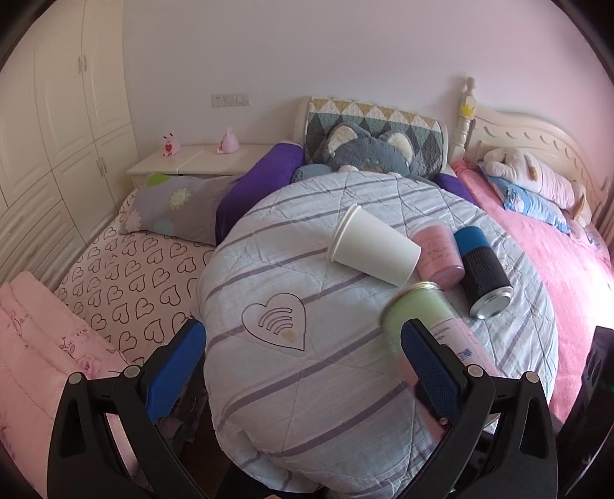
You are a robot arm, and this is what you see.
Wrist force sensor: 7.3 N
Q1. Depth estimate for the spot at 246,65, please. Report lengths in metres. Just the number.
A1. 0.981

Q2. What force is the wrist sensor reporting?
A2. The wrist sensor is reporting a force of 7.3 N.

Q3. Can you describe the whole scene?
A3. A robot gripper reaches toward a quilted, striped surface in a bedroom, where a white cup and several can-like or cylindrical items lie. Around it are pink and heart-patterned bedding, pillows and plush toys. Pale cabinets stand on the left, and a cream headboard is on the right.

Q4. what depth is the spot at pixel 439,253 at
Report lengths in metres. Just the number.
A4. 0.240

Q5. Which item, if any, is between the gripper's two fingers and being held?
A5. Nothing appears to be held

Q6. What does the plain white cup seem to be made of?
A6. Paper

